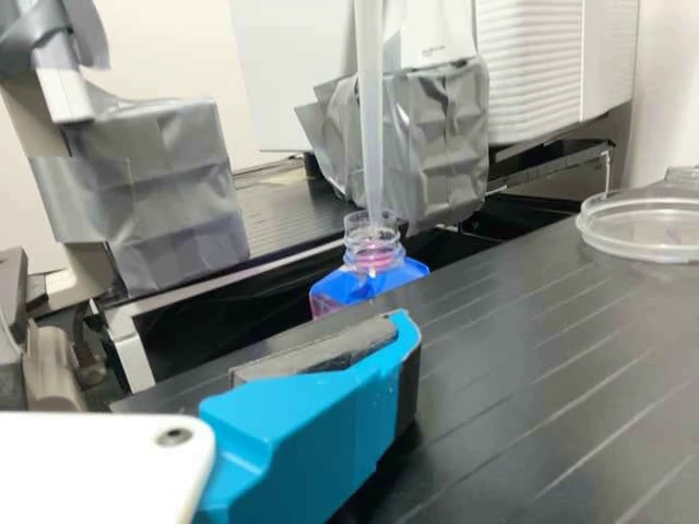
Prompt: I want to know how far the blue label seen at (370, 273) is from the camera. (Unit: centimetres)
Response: approximately 30.3 cm

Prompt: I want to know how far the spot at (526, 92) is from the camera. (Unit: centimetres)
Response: approximately 41.5 cm

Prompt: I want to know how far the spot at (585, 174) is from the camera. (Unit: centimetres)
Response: approximately 64.8 cm

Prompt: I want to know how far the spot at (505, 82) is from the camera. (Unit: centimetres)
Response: approximately 41.3 cm

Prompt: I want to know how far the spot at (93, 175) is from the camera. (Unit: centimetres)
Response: approximately 28.9 cm

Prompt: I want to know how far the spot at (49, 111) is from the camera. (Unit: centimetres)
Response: approximately 27.7 cm

